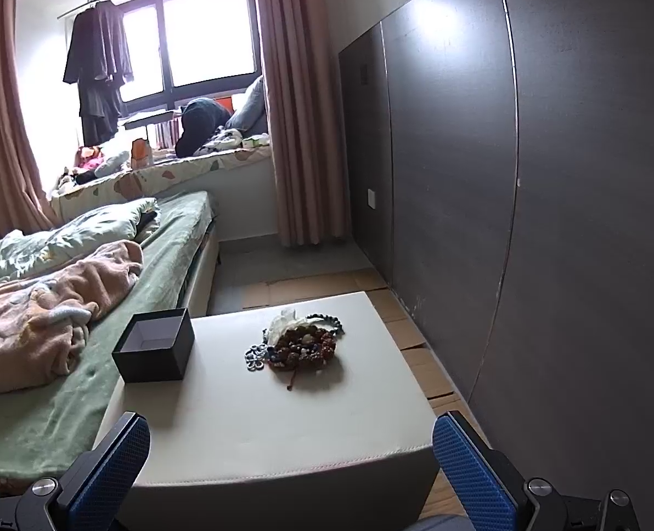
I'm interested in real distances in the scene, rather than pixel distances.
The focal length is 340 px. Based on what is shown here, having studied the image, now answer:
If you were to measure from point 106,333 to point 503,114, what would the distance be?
0.960 metres

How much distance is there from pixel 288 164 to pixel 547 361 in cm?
158.6

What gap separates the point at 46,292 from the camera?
58.4 cm

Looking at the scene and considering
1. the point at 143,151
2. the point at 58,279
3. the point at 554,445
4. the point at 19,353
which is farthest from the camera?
the point at 143,151

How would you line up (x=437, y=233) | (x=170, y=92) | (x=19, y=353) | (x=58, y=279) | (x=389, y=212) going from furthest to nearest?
(x=170, y=92) → (x=389, y=212) → (x=437, y=233) → (x=58, y=279) → (x=19, y=353)

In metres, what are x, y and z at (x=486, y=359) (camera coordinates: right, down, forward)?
(0.434, 0.234, 0.808)

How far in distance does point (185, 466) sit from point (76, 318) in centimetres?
43.9

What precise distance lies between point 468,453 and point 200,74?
10.262 feet

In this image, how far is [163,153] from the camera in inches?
86.74

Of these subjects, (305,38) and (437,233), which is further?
(305,38)

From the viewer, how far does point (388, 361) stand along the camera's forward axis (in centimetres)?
46.1

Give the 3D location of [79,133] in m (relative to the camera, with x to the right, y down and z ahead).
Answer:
(-2.046, -1.246, 2.176)

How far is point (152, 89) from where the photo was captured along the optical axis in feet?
7.851

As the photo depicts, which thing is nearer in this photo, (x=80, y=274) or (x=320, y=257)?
(x=80, y=274)

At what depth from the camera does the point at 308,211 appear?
1.946 metres

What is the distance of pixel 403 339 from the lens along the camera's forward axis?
1.215m

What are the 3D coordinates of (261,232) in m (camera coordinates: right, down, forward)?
(-0.410, -0.213, 2.112)

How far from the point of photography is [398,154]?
1258 mm

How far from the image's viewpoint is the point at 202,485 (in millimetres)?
282

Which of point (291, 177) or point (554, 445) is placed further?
point (291, 177)

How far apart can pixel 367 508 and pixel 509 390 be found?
52.8cm

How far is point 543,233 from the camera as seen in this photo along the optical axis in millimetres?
575

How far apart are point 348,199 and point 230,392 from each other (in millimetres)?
1749
